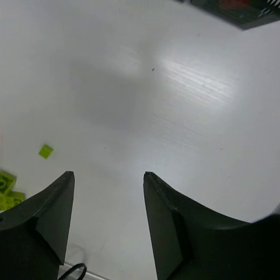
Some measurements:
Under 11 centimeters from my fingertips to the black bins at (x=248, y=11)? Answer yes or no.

no

